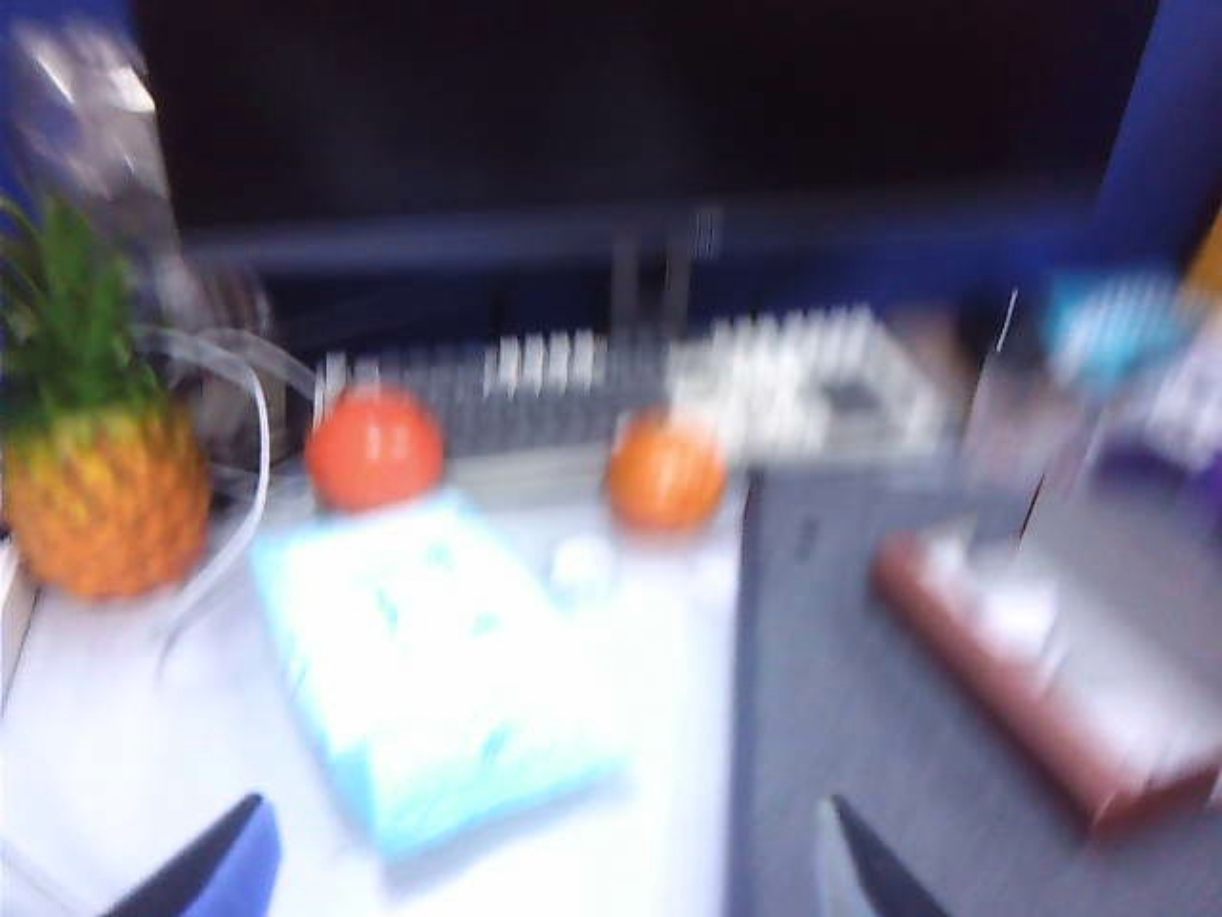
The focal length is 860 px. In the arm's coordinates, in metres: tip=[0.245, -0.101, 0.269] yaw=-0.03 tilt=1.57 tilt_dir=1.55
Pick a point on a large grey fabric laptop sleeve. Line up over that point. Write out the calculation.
Large grey fabric laptop sleeve: pixel (860, 709)
Where the gripper would land: below the picture
Error right in the picture ≈ 0.108 m
Error up in the picture ≈ 0.233 m
Picture right, in the arm's axes = (cos(yaw), sin(yaw)) = (cos(-0.03), sin(-0.03)) = (1.000, -0.030)
Picture up, in the arm's axes = (-sin(yaw), cos(yaw)) = (0.030, 1.000)
Move = error right × picture right + error up × picture up = 0.108 × (1.000, -0.030) + 0.233 × (0.030, 1.000) = (0.115, 0.230) m
Target = tip + move = (0.245, -0.101) + (0.115, 0.230) = (0.360, 0.129) m
Distance to move = √(0.115² + 0.230²) = 0.257 m
Already lined up (within 0.02 m)? 0.257 ≥ 0.02, so no
